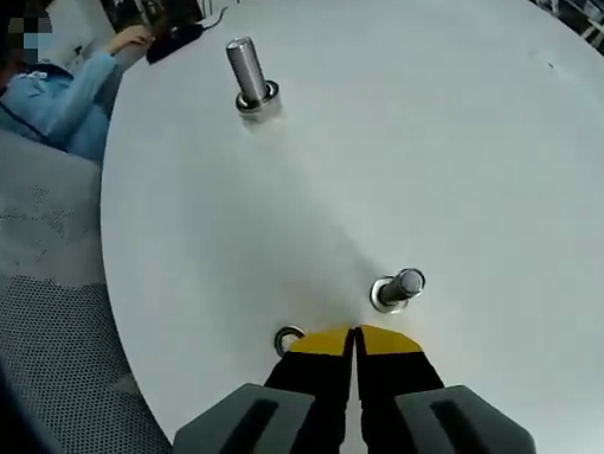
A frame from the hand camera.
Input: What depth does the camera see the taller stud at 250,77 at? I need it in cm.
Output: It's 15.3 centimetres away.
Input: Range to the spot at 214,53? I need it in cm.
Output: 26.0 centimetres or so.
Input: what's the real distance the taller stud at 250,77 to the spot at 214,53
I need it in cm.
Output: Just about 18.1 centimetres.
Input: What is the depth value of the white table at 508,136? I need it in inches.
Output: The camera is 5.5 inches from the white table at 508,136.
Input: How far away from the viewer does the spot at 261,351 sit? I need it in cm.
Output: Around 12.7 centimetres.
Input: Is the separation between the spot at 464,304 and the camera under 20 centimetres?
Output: yes
